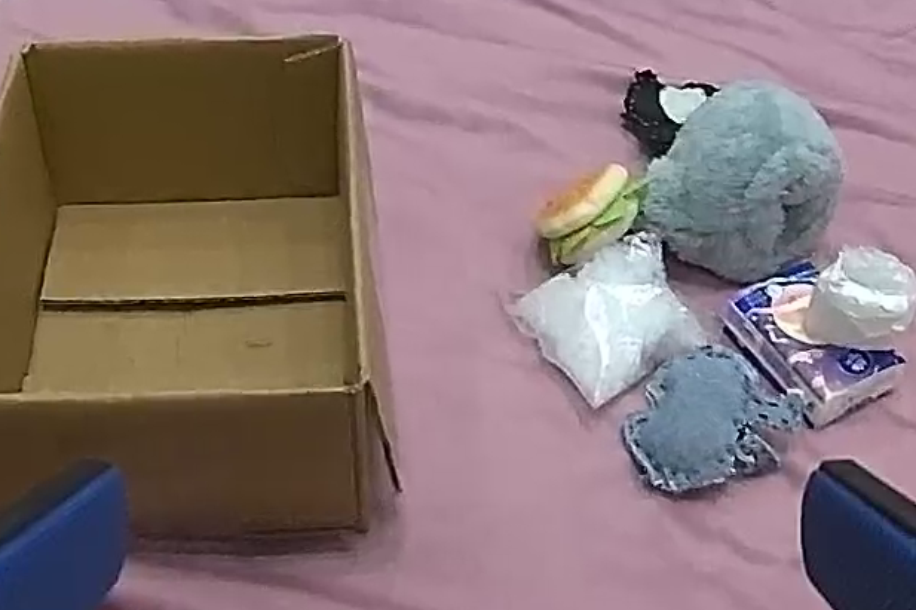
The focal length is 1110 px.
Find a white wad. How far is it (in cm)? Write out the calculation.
Position in the image: (863, 293)
Opposite edges: (857, 346), (875, 248)
Apparent span = sqrt((875 - 857)^2 + (346 - 248)^2) = 100 px
True span ≈ 4.1 cm
Distance = focal length * true span / apparent span = 1110 * 4.1 / 100 = 45.5 cm
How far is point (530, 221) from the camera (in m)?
0.532
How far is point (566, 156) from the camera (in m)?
0.564
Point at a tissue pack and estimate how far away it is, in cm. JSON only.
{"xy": [815, 356], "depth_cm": 45.0}
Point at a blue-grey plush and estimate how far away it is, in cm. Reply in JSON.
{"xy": [748, 178], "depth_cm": 46.6}
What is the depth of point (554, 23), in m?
0.650
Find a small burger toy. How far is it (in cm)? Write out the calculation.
Position in the image: (593, 211)
Opposite edges: (539, 248), (645, 179)
Apparent span = sqrt((645 - 539)^2 + (248 - 179)^2) = 126 px
True span ≈ 5.7 cm
Distance = focal length * true span / apparent span = 1110 * 5.7 / 126 = 50.2 cm
